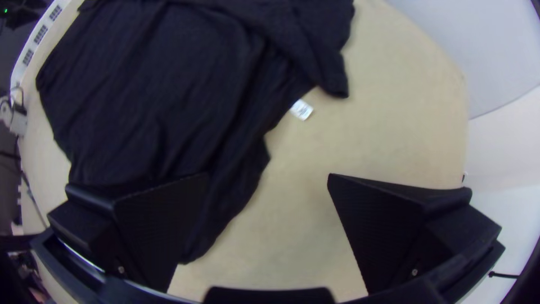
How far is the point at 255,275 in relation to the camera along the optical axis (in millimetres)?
169

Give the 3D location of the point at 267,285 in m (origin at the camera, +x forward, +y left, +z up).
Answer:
(0.167, 0.003, -0.177)

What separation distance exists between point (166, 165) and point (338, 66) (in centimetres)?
22.2

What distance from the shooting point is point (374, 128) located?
0.714ft

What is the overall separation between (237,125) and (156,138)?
94 mm

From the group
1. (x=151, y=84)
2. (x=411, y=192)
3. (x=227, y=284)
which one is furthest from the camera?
(x=151, y=84)

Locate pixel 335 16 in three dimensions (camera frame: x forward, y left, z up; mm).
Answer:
(231, -93, 160)

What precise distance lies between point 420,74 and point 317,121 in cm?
22.5

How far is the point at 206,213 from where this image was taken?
16.0 centimetres

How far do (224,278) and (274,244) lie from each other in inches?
2.91

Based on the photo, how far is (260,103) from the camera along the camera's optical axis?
203 mm

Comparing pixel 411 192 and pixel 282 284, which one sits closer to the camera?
pixel 411 192

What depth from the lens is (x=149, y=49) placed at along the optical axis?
0.217m

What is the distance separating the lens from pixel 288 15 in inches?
8.57

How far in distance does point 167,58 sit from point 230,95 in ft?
0.365

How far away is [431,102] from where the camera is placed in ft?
0.780

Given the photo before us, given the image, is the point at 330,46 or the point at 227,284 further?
the point at 330,46

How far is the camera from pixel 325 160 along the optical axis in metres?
0.204

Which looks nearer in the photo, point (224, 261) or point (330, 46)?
point (224, 261)

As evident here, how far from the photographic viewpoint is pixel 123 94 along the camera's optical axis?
201 mm

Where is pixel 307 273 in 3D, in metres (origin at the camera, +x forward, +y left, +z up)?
(0.173, -0.043, -0.165)

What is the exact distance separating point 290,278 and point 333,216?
8.9 cm

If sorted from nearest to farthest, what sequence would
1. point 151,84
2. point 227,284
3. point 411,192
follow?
point 411,192 < point 227,284 < point 151,84
